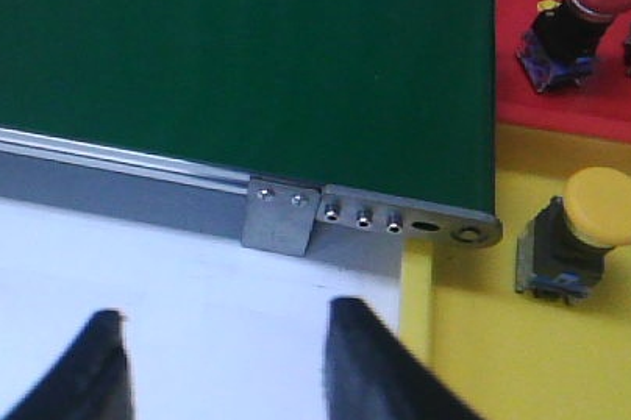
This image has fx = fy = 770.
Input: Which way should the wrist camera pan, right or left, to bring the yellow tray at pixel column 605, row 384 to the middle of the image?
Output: right
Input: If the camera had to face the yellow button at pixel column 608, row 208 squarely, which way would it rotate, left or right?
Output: right
